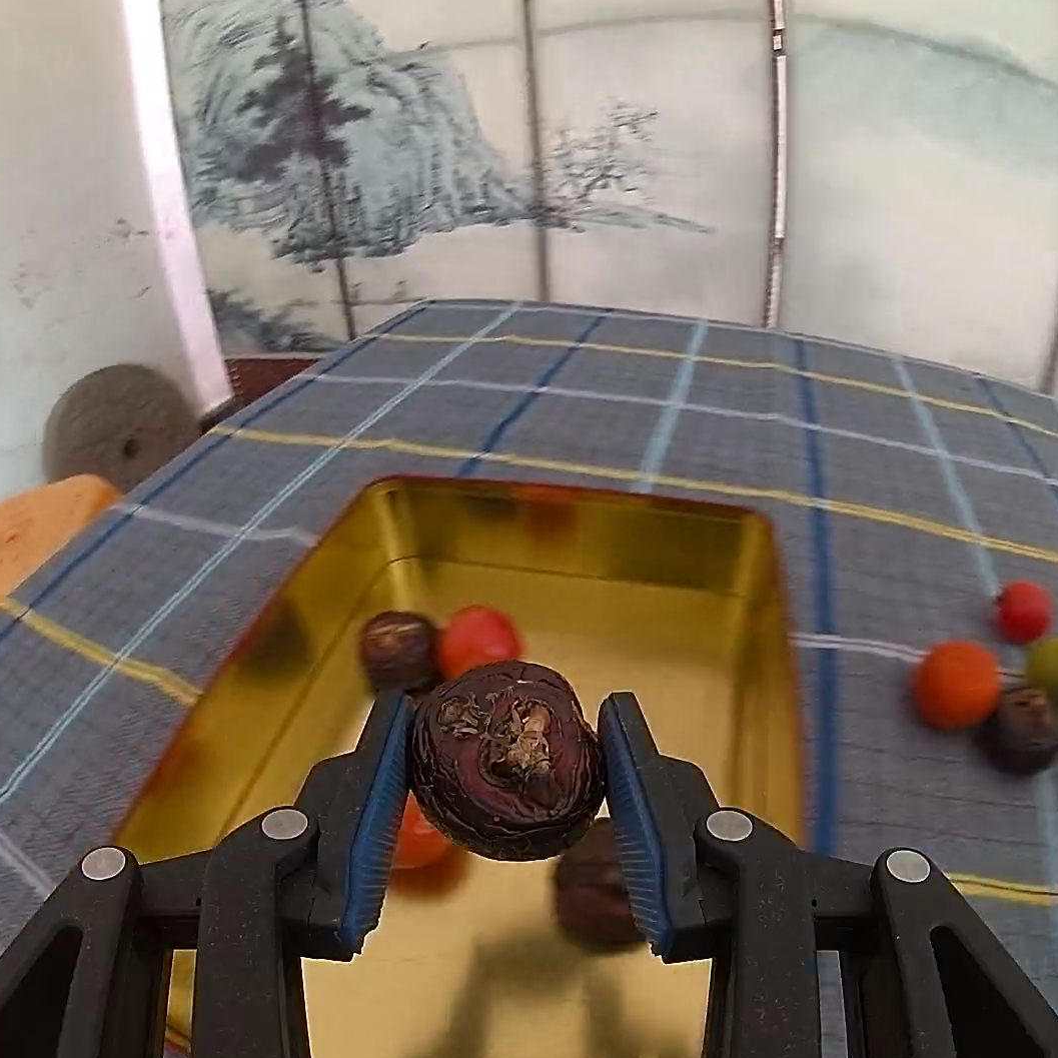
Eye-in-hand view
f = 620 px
Planning a pinch grasp on the dark fruit @ (502, 770): how wide is it?
1.3in

Which lies at the greater depth: the dark fruit @ (502, 770) or the orange stool?
the orange stool

